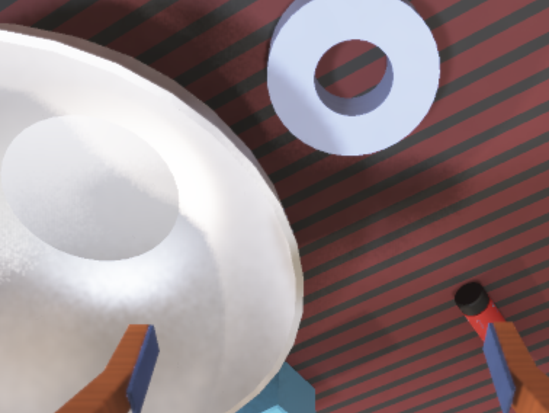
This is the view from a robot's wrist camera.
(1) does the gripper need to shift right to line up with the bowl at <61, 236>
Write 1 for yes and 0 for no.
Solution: 0
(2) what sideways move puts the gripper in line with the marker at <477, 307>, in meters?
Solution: Roughly 0.082 m to the right.
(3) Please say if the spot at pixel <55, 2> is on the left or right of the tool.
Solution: Left for the spot at pixel <55, 2>.
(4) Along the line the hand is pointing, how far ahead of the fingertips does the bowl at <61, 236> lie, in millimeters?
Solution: About 114 mm.
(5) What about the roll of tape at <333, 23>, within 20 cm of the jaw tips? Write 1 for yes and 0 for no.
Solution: 1
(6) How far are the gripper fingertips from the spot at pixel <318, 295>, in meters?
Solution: Distance is 0.156 m.
